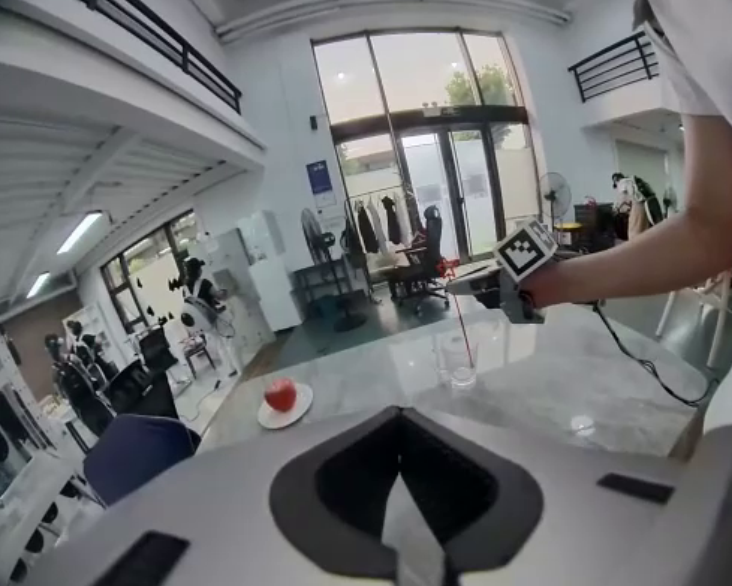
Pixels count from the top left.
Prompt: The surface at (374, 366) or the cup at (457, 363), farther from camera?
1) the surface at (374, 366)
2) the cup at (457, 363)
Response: 1

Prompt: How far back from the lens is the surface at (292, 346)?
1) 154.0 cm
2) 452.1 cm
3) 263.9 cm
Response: 3

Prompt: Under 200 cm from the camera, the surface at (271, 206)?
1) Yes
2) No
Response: 2

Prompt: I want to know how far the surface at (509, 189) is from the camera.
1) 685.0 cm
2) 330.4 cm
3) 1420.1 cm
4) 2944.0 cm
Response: 2

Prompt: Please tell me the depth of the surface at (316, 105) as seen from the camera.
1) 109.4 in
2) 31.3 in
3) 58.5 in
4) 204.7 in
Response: 1

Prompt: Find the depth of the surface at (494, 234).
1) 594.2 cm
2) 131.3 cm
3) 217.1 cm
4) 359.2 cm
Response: 4

